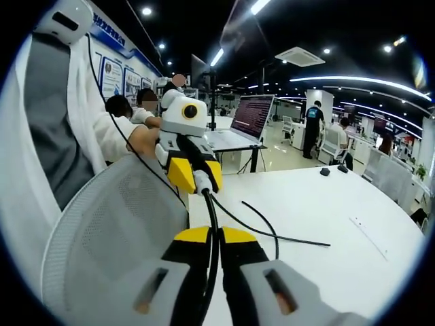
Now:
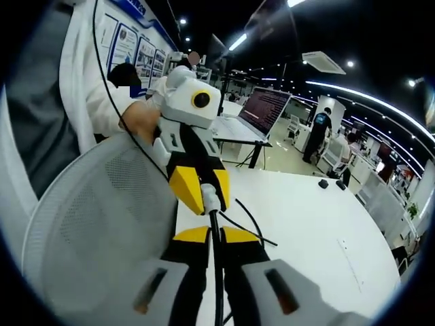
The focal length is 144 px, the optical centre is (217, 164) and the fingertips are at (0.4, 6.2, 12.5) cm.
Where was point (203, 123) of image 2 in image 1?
[196, 132]
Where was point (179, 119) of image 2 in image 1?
[175, 131]
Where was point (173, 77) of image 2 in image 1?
[165, 99]
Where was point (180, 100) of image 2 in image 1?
[173, 114]
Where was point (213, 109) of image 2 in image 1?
[201, 118]
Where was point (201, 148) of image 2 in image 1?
[194, 148]
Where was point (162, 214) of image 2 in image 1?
[174, 225]
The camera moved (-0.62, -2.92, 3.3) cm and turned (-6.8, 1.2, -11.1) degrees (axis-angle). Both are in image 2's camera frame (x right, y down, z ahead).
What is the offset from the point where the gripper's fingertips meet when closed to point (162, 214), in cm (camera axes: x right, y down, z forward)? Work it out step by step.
Same point in image 1: (174, 225)
Lens distortion: small
With the camera's turn undone = (174, 225) rotated by (6.8, -1.2, 11.1) degrees = (163, 197)
Shift in y = 197 - 214 = -17 px
Pixels from centre = 197 - 164 = 33 px
Depth = (focal length * move down - pixels from centre * move ahead) / shift = (144 * (-2.92) - 33 * 3.3) / (-17) = (-420.48 - 108.9) / (-17) = -529.38 / (-17) = 31.1 cm
Right of the camera ~ -13.3 cm
Down from the camera ~ 12.2 cm
From the fingertips = (right, down, depth) - fingertips = (-13.3, 12.2, 31.1) - (0.4, 6.2, 12.5) = (-13.7, 6.0, 18.6) cm
Would the fingertips close on that exact spot? no
